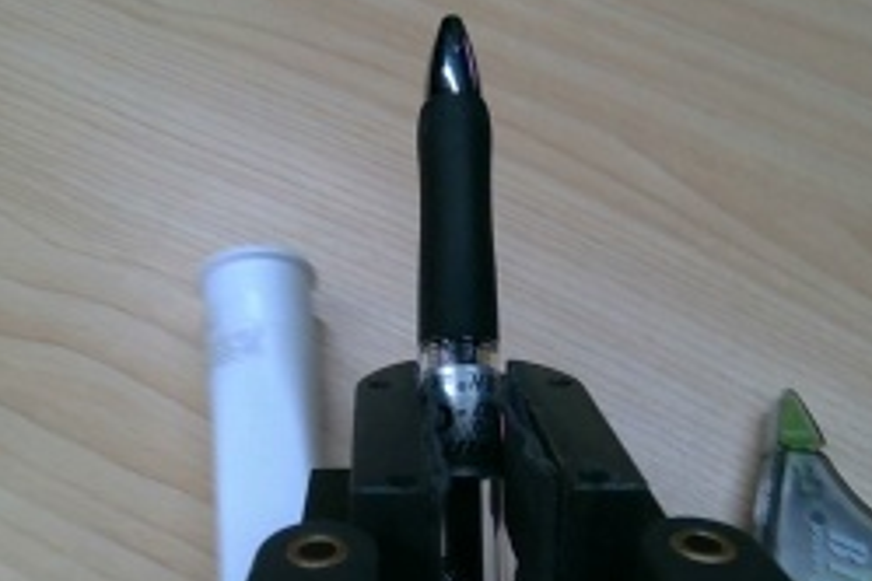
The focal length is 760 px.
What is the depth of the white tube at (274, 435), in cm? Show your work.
Actual span ≈ 2.1 cm
Endpoints: (210, 438), (315, 434)
Span in the image = sqrt((315 - 210)^2 + (438 - 434)^2) = 105 px
Depth = focal length * actual span / span in the image = 760 * 2.1 / 105 = 15.2 cm
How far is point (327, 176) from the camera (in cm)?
20.1
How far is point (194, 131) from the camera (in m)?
0.209
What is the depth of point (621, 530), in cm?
7.4
